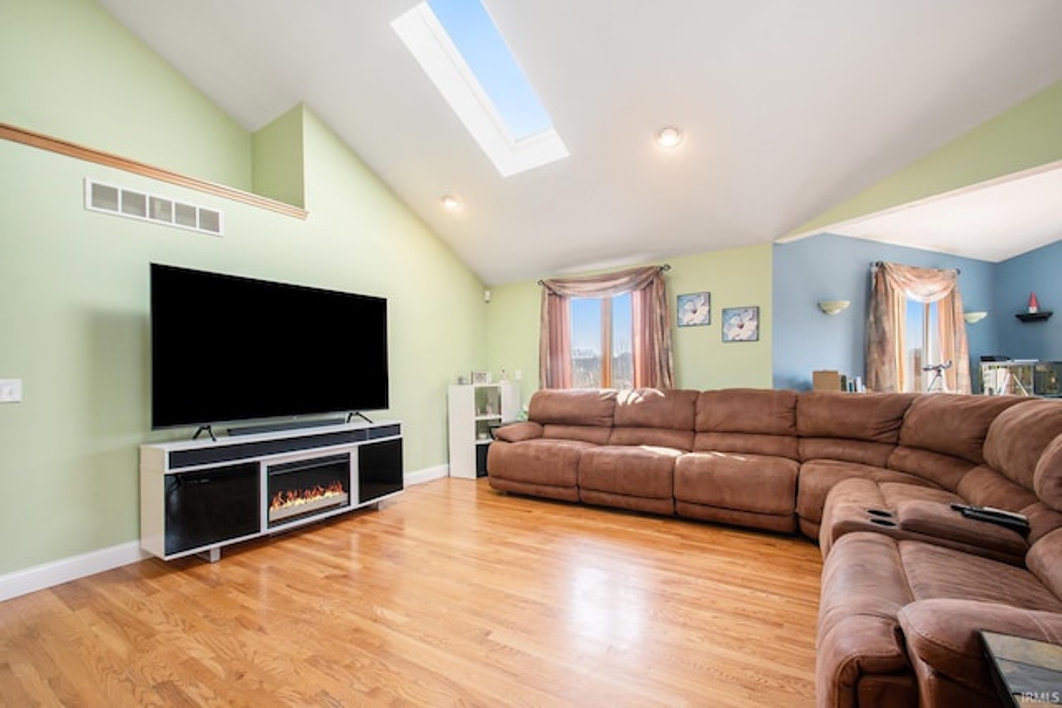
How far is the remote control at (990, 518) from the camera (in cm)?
177.0
